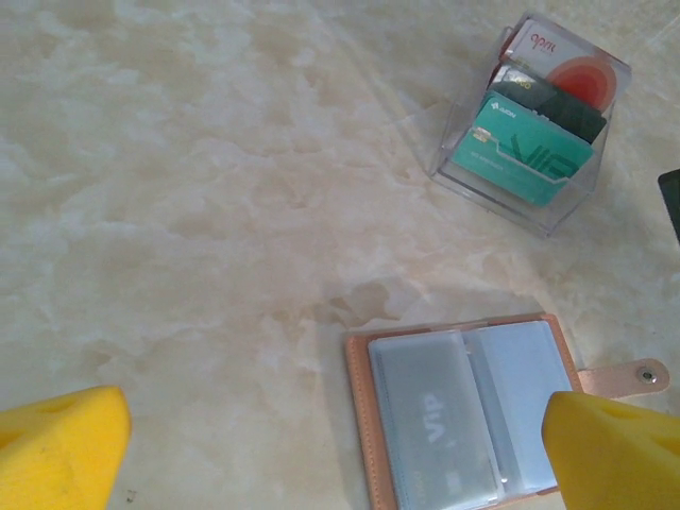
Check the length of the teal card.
0.083 m
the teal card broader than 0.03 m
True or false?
true
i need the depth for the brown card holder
0.273 m
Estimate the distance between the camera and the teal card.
0.300 m
